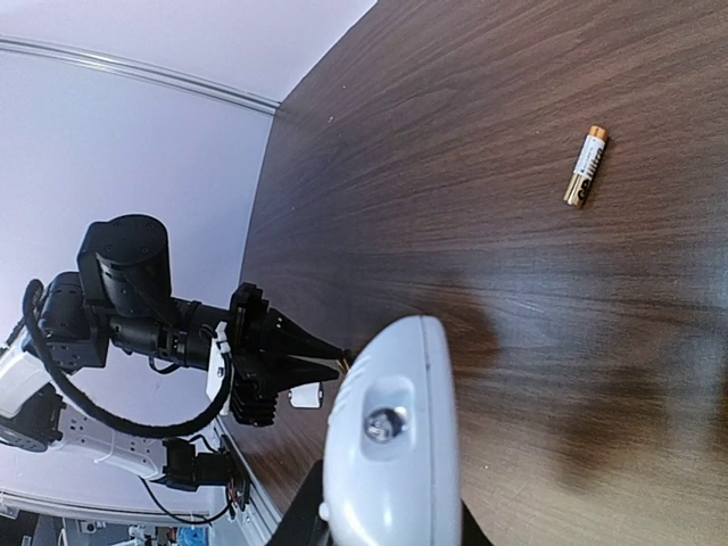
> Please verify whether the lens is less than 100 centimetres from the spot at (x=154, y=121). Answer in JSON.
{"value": true}
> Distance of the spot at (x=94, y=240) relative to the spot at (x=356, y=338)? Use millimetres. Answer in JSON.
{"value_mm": 230}
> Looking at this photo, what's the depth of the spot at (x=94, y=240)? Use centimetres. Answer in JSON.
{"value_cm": 22.7}
